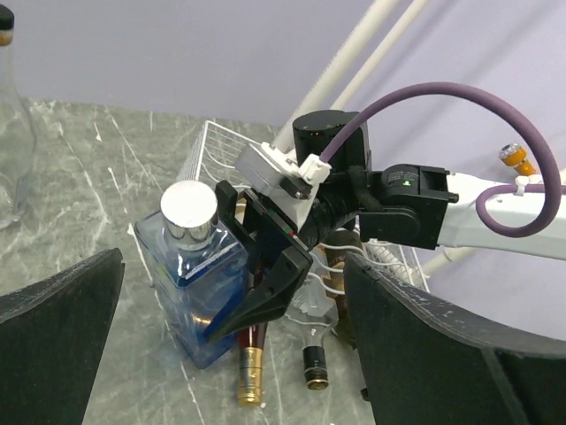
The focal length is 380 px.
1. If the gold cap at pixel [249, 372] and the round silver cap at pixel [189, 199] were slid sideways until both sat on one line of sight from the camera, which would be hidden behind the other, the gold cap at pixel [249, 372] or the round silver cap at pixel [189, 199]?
the gold cap
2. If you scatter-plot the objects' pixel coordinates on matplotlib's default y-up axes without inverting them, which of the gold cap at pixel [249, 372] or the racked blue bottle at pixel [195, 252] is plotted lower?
the racked blue bottle
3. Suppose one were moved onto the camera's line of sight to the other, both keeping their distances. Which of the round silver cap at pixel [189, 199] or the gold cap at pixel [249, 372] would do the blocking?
the round silver cap
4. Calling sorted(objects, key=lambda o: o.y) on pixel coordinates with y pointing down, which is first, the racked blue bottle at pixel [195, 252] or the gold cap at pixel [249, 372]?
the racked blue bottle
